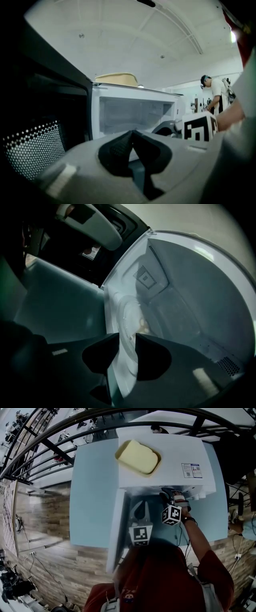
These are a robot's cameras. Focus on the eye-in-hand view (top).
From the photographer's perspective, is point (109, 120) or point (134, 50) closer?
point (109, 120)

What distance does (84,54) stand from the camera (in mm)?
2155

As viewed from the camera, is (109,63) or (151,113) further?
(109,63)

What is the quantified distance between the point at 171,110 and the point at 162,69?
4.122 meters

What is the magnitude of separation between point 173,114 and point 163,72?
4142mm

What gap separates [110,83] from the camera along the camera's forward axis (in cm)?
13.0

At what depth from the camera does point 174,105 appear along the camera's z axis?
0.233 m

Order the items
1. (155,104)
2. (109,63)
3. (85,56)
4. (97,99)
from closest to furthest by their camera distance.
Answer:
(97,99), (155,104), (85,56), (109,63)

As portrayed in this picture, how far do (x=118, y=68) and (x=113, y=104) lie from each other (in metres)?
4.067

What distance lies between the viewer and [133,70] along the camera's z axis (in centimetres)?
394.9

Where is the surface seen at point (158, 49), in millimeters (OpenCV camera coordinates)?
(1283, -2447, 2145)

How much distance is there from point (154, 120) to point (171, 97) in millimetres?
180

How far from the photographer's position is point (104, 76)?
0.618 feet

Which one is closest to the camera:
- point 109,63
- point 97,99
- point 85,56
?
point 97,99

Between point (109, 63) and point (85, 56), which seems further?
point (109, 63)

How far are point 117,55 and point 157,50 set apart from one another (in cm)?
196.6

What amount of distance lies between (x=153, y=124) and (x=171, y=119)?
0.128 m

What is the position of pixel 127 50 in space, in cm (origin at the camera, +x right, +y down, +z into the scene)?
(-15.8, -249.7, 242.5)

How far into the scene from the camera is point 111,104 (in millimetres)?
384

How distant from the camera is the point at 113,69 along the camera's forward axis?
3.714 metres

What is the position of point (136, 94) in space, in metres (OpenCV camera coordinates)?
(0.017, -0.017, 0.157)

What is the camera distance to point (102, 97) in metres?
0.133

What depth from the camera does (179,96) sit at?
0.785 ft
